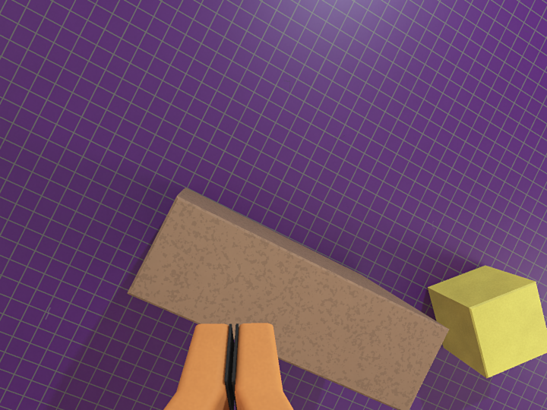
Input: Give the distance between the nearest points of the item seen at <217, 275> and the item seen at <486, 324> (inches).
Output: 1.8
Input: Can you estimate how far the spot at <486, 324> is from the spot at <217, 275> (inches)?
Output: 6.4
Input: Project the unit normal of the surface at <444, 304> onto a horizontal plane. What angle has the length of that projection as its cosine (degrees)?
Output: 0
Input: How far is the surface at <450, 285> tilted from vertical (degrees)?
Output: 0
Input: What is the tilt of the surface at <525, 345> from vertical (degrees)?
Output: 90
